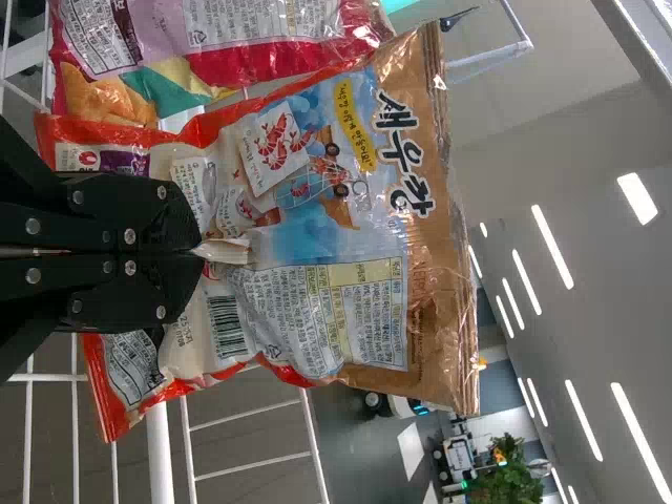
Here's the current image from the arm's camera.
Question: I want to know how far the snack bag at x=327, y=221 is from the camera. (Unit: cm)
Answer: I'd say 16.9 centimeters.

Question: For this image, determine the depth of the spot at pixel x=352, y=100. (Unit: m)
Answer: I'd say 0.172 meters.

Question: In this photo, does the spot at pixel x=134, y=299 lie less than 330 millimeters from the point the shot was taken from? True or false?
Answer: True.

